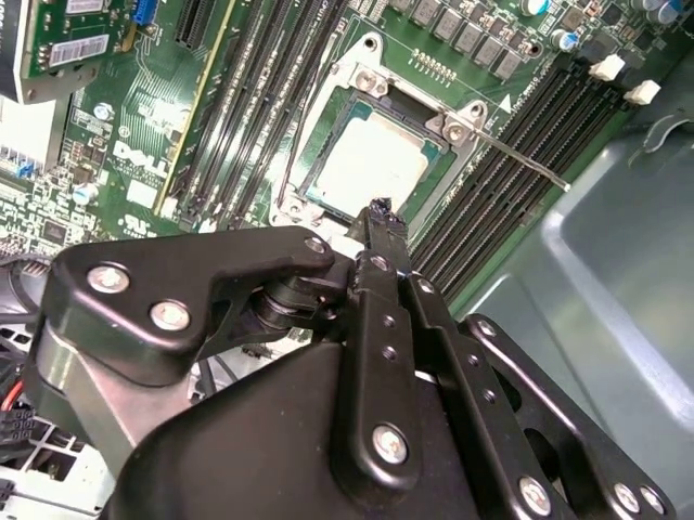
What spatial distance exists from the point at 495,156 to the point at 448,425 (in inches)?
5.94

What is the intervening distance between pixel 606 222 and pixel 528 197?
0.120 ft

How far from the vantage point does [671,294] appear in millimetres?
149

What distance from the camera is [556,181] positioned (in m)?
0.206

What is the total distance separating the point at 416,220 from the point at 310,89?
3.27 inches

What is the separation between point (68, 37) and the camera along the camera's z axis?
131 mm

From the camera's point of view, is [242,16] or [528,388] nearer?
[528,388]

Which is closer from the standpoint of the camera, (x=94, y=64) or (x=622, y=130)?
(x=94, y=64)

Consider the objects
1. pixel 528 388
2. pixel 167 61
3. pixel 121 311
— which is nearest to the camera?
pixel 121 311

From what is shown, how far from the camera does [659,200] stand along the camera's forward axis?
6.66 inches

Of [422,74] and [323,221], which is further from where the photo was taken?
[323,221]

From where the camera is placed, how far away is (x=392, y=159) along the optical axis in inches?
7.77

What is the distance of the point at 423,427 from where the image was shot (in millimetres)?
79

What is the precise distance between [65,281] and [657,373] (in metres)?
0.166

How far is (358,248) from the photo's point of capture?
140 millimetres

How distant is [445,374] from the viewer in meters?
0.092

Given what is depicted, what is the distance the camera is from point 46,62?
12.5 cm

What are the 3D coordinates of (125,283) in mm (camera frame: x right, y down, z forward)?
(-36, 4, 70)

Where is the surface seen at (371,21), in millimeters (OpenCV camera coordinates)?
(11, -97, 174)

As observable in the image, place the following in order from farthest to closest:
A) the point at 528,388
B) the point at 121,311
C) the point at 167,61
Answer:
the point at 167,61 → the point at 528,388 → the point at 121,311

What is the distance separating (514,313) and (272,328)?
146mm

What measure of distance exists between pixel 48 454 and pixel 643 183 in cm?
32.4

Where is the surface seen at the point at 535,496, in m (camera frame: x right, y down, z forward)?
(0.029, 0.037, 0.066)
